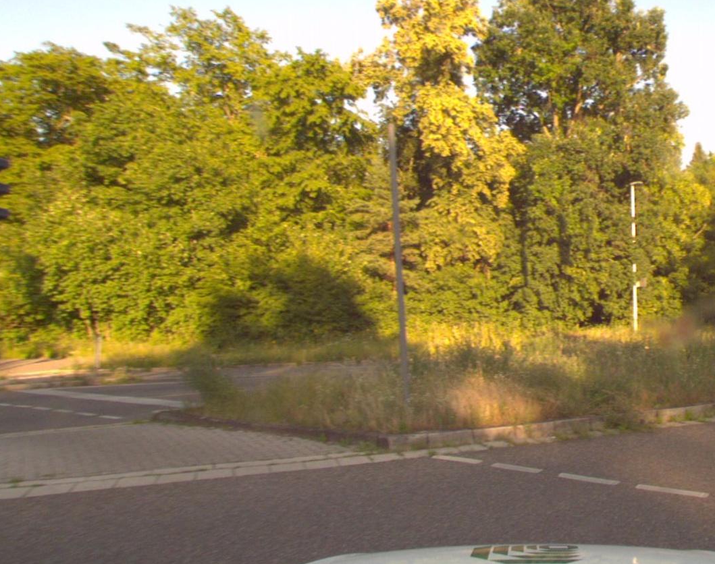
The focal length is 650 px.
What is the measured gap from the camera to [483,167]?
3416 centimetres

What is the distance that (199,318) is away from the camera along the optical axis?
1185 inches

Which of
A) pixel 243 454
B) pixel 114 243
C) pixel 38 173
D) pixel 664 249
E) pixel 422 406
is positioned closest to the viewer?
pixel 243 454

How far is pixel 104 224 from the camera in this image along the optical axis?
30101 millimetres

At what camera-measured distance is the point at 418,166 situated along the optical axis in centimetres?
4170

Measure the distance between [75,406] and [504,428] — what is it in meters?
7.93

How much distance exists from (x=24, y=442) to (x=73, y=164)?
1172 inches

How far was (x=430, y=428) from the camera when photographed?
7.02 metres

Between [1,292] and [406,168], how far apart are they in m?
21.3

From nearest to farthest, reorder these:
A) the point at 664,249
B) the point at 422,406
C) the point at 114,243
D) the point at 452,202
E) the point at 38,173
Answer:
1. the point at 422,406
2. the point at 114,243
3. the point at 38,173
4. the point at 452,202
5. the point at 664,249

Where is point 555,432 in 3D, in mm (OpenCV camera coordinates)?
(2260, 1693, 7097)

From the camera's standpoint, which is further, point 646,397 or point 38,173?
point 38,173

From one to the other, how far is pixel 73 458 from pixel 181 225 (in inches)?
988

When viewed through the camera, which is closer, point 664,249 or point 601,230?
point 601,230

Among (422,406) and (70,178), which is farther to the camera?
(70,178)

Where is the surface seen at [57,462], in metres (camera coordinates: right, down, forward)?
(-2.70, 1.69, 7.02)

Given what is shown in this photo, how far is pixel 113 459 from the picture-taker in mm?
7017

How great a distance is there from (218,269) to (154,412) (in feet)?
63.7

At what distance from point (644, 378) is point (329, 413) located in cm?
428

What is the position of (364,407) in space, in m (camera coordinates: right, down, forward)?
(0.14, 1.38, 7.44)

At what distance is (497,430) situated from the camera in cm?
703

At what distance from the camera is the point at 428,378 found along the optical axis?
327 inches

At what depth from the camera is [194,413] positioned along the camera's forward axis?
30.5 feet
